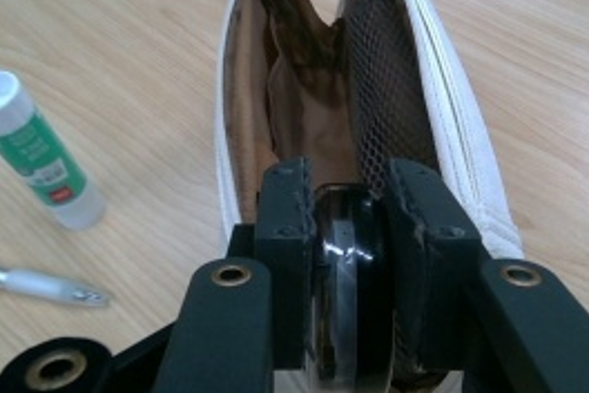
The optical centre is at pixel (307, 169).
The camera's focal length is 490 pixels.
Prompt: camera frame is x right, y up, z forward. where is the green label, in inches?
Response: (-4.8, 0.4, 8.4)

